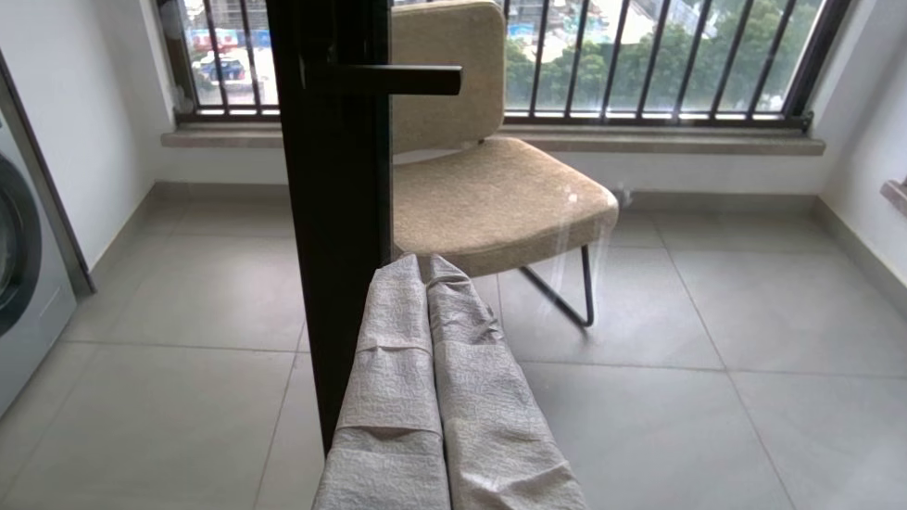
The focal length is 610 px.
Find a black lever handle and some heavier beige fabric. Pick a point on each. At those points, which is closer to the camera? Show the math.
Black lever handle: at (352, 80), depth ~ 44.2 cm
Heavier beige fabric: at (447, 31), depth ~ 160.6 cm
Comparison: 44.2 < 160.6
Closer: black lever handle
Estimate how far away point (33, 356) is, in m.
1.61
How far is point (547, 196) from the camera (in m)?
1.54
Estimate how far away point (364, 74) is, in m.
0.44
